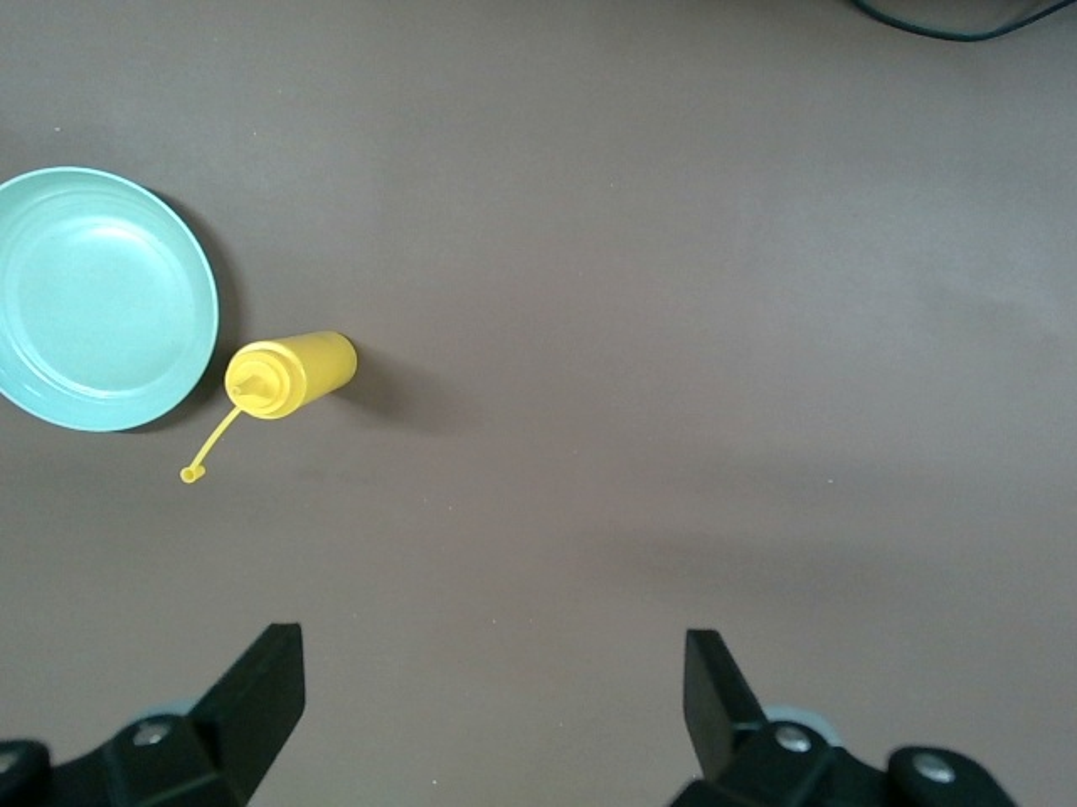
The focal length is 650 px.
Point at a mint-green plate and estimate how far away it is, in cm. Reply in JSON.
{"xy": [95, 303], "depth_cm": 50.9}
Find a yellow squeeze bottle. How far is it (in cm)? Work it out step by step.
Position in the image: (291, 374)
Edges: (232, 357), (272, 420)
Size in the image = √((272 - 232)² + (420 - 357)²) = 75 px
Actual size ≈ 4.3 cm
Depth = focal length · actual size / size in the image = 650 · 4.3 / 75 = 37.3 cm
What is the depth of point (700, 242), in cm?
51.6
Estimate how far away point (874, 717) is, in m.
0.59
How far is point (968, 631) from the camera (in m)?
0.58
